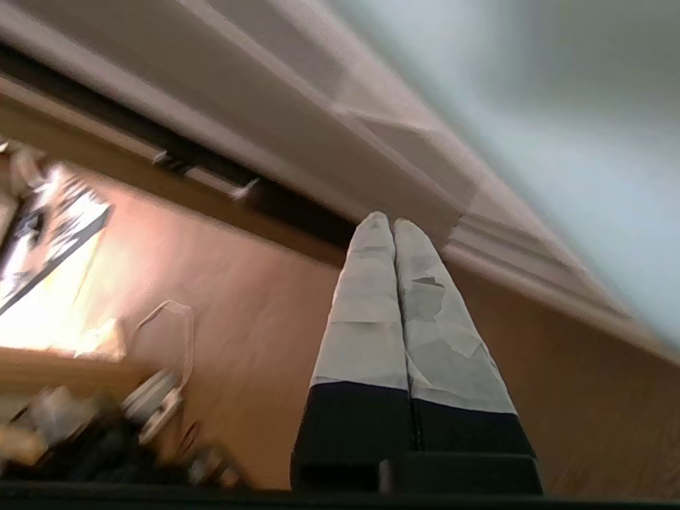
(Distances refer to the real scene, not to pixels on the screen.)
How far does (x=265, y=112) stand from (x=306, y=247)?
0.966ft

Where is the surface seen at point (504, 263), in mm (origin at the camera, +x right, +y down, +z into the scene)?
(335, 18, 926)

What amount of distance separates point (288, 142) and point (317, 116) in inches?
2.44

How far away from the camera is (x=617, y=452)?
769 mm

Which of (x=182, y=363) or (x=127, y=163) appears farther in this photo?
(x=182, y=363)

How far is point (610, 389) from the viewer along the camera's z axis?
803 mm

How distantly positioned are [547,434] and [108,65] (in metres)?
0.91

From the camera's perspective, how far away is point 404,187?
85.2 cm

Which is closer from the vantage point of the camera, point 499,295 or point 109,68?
point 109,68

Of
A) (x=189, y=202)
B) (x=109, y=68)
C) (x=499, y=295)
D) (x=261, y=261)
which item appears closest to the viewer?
(x=109, y=68)

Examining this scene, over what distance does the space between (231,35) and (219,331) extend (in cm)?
118.3

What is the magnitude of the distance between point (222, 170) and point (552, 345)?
0.70 m

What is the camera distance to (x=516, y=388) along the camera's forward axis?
90.7 centimetres

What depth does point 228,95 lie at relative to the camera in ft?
1.97

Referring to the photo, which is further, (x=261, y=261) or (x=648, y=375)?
(x=261, y=261)

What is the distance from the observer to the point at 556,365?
0.87 meters

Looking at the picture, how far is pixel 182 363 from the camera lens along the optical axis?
5.515 ft

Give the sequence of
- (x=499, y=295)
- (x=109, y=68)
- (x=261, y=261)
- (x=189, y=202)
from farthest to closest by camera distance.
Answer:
(x=261, y=261), (x=499, y=295), (x=189, y=202), (x=109, y=68)

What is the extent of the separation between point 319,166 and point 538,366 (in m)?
0.58

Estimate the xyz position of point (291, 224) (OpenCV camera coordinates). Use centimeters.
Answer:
(-9.6, -6.0, 88.7)

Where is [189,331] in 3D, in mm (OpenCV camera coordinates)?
(-566, 287, 1708)

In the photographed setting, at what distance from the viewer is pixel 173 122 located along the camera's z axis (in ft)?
2.00

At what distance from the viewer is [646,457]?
741mm
